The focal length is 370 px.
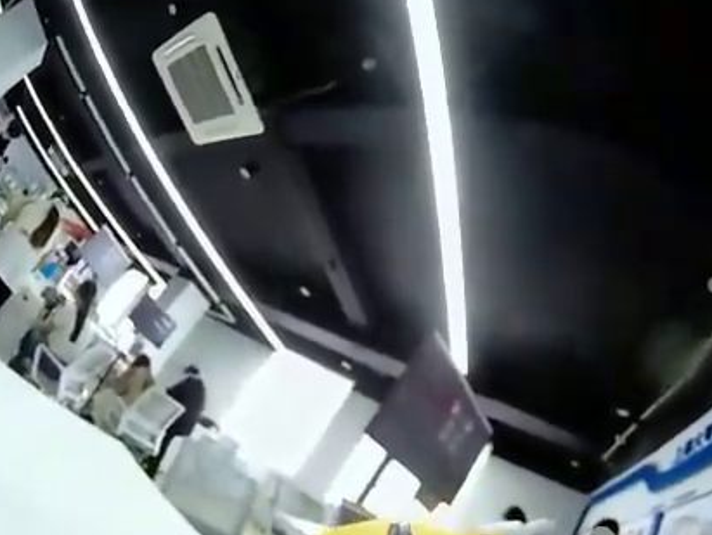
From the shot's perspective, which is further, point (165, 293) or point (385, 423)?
point (165, 293)

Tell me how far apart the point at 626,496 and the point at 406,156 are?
133.74 inches

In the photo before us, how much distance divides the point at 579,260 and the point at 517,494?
3.393 metres

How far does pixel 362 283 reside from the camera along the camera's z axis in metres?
3.455

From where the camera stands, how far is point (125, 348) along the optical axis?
10.233ft

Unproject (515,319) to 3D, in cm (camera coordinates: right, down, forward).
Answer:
(121.4, 36.7, 260.1)

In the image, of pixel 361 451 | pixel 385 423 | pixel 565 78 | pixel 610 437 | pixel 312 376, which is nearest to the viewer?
pixel 385 423

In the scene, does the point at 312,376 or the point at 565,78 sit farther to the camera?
the point at 312,376

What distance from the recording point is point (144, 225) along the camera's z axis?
18.686 feet

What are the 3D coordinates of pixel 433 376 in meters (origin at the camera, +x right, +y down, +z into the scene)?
(0.219, 0.305, 0.984)

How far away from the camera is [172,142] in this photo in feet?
10.718

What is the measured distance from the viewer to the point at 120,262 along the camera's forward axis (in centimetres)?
300.9

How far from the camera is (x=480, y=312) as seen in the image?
2.789 metres

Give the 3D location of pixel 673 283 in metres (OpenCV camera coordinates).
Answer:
(1.805, -0.032, 1.544)

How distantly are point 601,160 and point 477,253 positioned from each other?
1.121 metres

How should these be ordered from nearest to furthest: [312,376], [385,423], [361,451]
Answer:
[385,423], [361,451], [312,376]

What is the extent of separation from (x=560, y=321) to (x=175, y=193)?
4.005m

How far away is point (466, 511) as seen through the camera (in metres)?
3.606

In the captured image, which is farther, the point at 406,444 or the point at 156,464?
the point at 156,464

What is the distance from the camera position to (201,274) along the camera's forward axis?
19.028 feet

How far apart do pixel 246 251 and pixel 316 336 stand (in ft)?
4.633

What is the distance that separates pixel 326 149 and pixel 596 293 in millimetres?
2009

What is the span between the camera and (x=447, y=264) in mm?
2167
